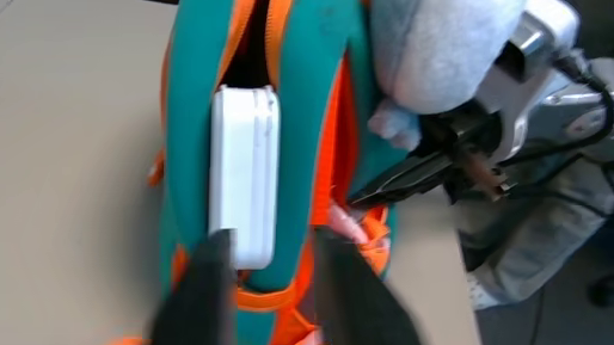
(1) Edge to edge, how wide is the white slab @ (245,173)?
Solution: It measures about 0.032 metres.
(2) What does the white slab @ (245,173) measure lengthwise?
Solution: It measures roughly 0.086 metres.
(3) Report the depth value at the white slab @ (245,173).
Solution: Roughly 0.218 metres from the viewpoint.
